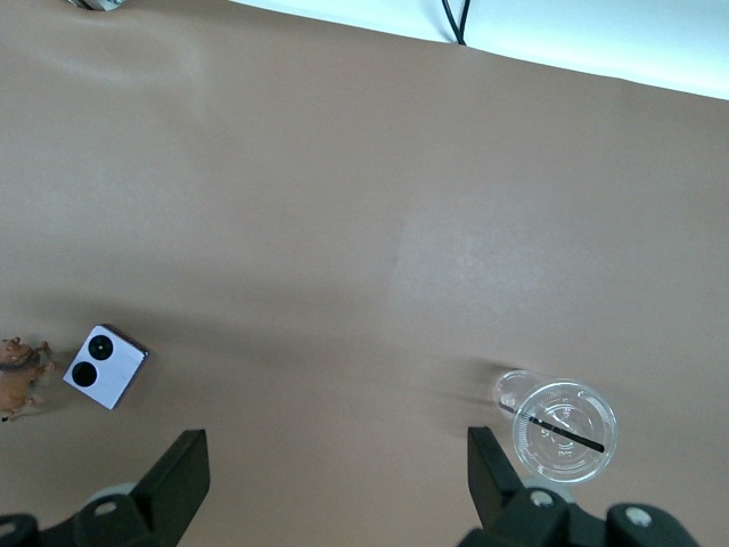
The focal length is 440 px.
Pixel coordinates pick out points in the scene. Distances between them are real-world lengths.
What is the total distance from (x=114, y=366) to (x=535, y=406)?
49.4cm

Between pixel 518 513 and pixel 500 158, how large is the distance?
51.6 cm

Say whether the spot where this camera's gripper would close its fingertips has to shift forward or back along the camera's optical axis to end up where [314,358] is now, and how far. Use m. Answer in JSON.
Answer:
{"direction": "forward", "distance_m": 0.394}

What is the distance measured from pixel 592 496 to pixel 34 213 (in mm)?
801

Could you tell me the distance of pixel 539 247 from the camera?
0.553 m

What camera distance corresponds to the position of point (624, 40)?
1.807ft

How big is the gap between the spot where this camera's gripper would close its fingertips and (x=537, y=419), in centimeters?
31.4

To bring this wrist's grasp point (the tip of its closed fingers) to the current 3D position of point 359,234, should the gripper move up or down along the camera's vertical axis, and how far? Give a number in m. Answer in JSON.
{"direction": "up", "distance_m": 0.112}

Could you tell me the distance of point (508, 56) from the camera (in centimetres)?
55.6

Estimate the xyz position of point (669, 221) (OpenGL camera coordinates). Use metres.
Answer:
(0.380, 0.068, -0.549)

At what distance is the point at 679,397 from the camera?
0.547 m

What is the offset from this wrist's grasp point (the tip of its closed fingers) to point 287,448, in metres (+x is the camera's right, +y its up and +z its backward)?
(-0.090, -0.160, -0.394)

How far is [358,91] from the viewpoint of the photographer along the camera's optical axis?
0.560 metres

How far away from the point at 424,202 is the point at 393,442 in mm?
306

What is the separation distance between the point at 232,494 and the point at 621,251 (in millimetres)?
580

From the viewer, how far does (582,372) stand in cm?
55.1

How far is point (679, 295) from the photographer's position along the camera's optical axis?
1.798 ft

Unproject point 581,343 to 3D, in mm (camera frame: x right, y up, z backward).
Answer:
(269, -86, -551)

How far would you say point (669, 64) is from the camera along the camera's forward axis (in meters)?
0.549

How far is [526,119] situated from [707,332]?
13.81 inches

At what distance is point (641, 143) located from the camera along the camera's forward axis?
0.551 meters

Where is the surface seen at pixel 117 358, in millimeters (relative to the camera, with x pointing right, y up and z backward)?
(-312, -104, -547)
